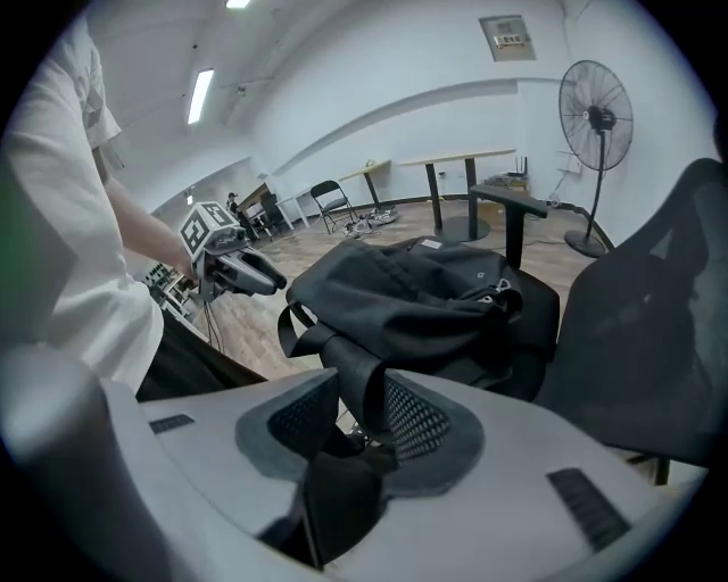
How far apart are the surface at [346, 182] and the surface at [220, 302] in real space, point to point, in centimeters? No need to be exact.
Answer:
308 centimeters
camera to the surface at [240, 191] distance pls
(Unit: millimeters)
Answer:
4334 millimeters
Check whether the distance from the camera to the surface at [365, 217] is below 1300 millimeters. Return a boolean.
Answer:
false
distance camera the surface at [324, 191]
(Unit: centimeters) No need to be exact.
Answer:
225 centimeters
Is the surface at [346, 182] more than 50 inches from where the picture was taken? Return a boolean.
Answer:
true
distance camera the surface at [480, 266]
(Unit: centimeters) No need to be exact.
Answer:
33 centimeters
